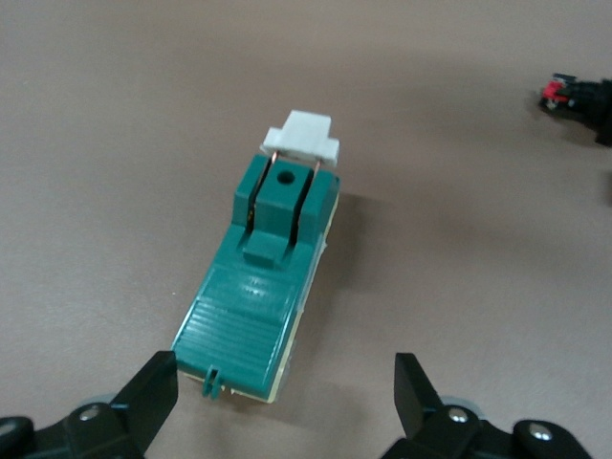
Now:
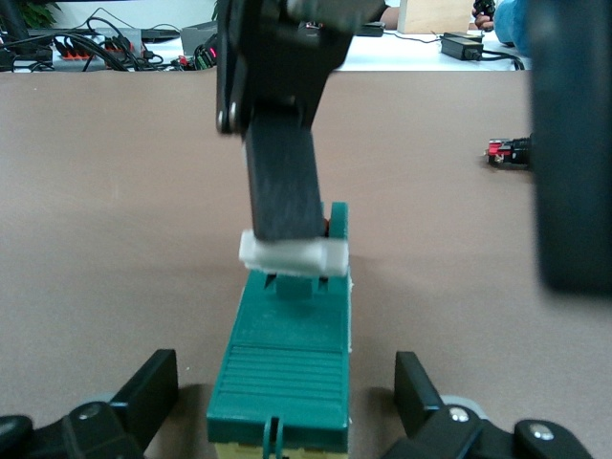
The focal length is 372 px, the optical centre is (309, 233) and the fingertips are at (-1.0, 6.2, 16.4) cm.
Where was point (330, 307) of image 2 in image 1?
[286, 278]
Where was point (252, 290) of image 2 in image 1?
[226, 248]
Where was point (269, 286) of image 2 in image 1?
[242, 245]
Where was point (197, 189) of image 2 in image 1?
[215, 95]
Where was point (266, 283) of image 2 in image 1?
[240, 241]
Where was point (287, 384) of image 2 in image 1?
[230, 344]
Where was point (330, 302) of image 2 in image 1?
[288, 272]
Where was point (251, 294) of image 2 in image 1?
[223, 252]
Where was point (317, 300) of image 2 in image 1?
[277, 270]
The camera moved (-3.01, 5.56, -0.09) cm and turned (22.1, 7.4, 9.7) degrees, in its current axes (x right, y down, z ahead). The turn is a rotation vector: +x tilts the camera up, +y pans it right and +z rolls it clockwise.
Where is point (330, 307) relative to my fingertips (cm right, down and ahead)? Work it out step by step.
Match in image 1: (286, 278)
Lens distortion: small
Corrected for the turn = (286, 278) rotated by (-22.1, -7.4, -9.7) degrees = (253, 449)
Disparity in y = 449 − 307 = 142 px
Pixels from centre = 449 − 233 = 216 px
Depth = (focal length × move down − pixels from centre × move ahead) / disparity = (372 × 5.56 − 216 × (-0.09)) / 142 = (2068.32 − (-19.44)) / 142 = 2087.76 / 142 = 14.7 cm
Right of the camera = (x − centre x) × depth / focal length = (330 − 309) × 14.7 / 372 = 0.8 cm
Down from the camera = (y − centre y) × depth / focal length = (307 − 233) × 14.7 / 372 = 2.9 cm
From the fingertips = (right, down, depth) − fingertips = (0.8, 2.9, 14.7) − (-1.0, 6.2, 16.4) = (1.8, -3.3, -1.7) cm
If I closed now, would that point be between the fingertips? no
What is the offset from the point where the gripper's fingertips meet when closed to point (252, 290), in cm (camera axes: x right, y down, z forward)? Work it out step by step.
Match in image 1: (226, 248)
Lens distortion: small
Corrected for the turn = (226, 248) rotated by (-22.1, -7.4, -9.7) degrees = (179, 427)
Disparity in y = 427 − 290 = 137 px
Pixels from centre = 427 − 233 = 194 px
Depth = (focal length × move down − pixels from centre × move ahead) / disparity = (372 × 5.56 − 194 × (-0.09)) / 137 = (2068.32 − (-17.46)) / 137 = 2085.78 / 137 = 15.2 cm
Right of the camera = (x − centre x) × depth / focal length = (252 − 309) × 15.2 / 372 = -2.3 cm
Down from the camera = (y − centre y) × depth / focal length = (290 − 233) × 15.2 / 372 = 2.3 cm
From the fingertips = (right, down, depth) − fingertips = (-2.3, 2.3, 15.2) − (-1.0, 6.2, 16.4) = (-1.3, -3.9, -1.2) cm
If I closed now, would that point be between the fingertips? no
